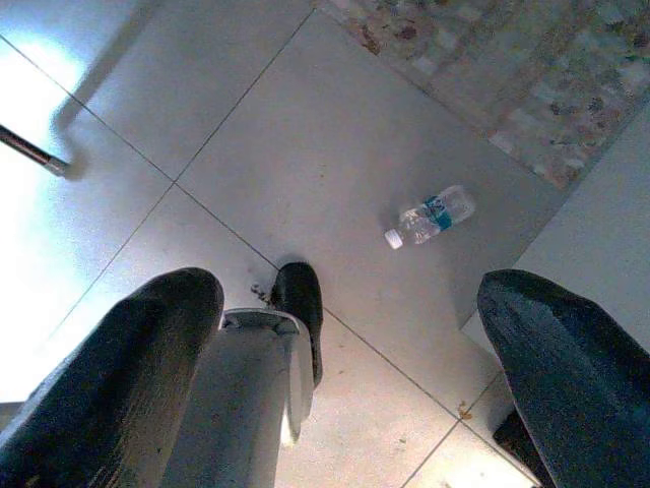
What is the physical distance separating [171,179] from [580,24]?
26.64 inches

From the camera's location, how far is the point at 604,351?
6.3cm

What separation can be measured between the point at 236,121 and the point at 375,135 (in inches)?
8.64

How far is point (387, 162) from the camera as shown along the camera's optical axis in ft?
2.100

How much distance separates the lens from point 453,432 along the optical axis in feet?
2.105

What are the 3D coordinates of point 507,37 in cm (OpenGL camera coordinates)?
(28.2, 31.2, -63.3)

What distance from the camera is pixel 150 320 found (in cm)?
6.8

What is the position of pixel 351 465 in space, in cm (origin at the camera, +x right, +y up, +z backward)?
(4.3, -35.9, -65.2)

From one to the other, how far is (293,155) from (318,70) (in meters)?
0.138

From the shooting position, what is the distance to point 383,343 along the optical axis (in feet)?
2.117

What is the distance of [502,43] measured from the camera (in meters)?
0.633

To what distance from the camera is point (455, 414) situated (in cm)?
64.3

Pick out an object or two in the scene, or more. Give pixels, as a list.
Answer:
- water bottle (433,217)

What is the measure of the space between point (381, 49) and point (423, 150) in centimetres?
17.2

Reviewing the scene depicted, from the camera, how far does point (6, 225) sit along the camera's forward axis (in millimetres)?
661
